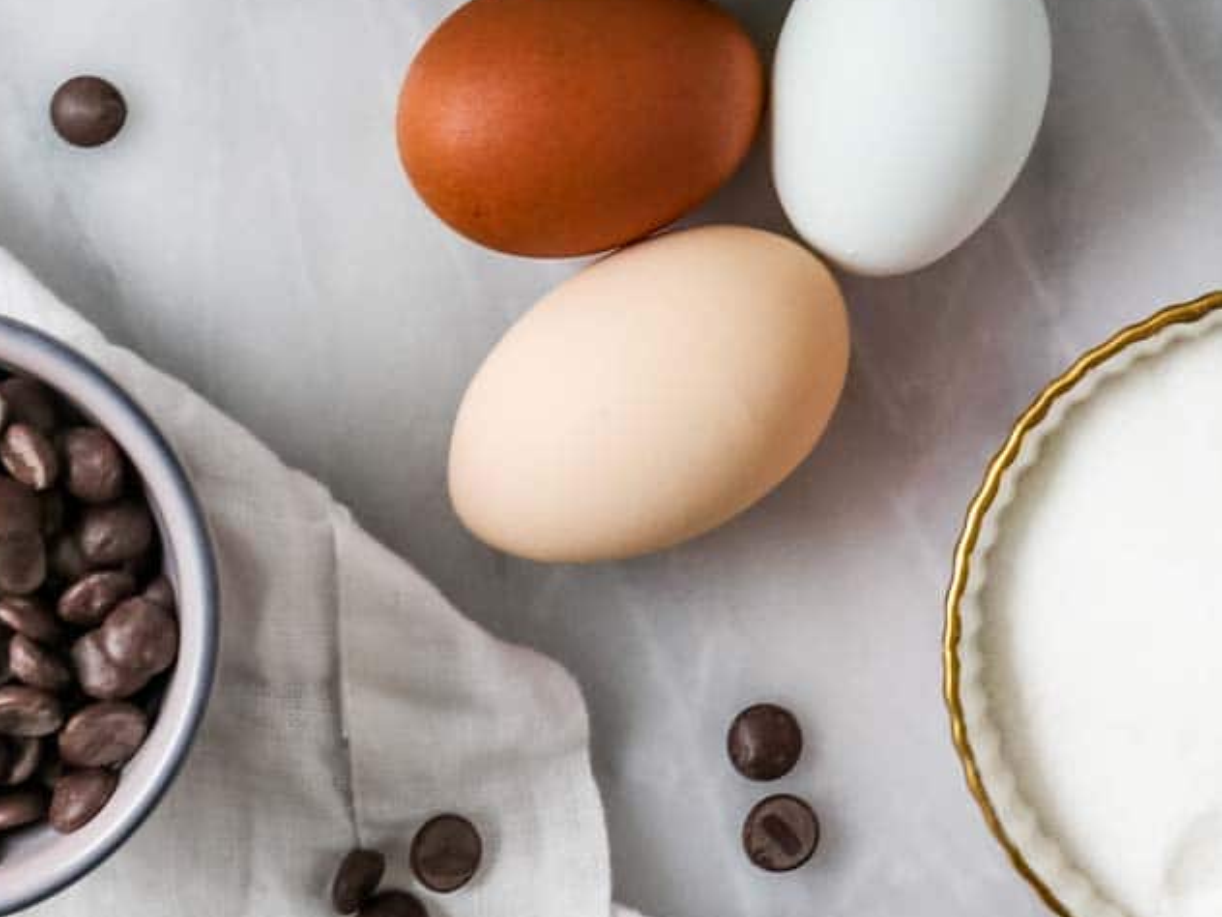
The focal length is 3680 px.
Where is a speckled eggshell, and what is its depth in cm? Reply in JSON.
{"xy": [648, 397], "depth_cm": 49.4}
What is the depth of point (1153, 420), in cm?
50.2
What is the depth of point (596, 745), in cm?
54.2
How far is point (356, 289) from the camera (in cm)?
54.1
